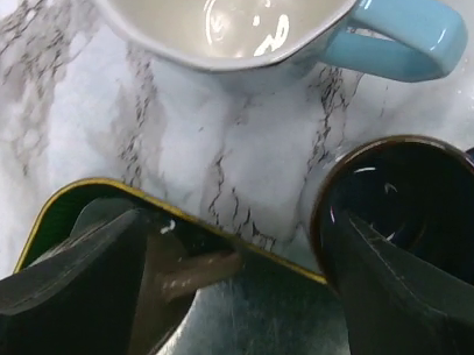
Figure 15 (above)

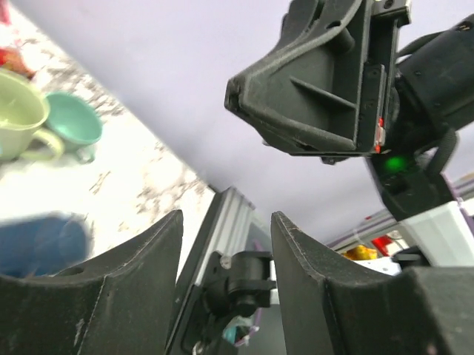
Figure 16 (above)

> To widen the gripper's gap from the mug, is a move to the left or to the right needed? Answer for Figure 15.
left
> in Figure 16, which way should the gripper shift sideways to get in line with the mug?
left
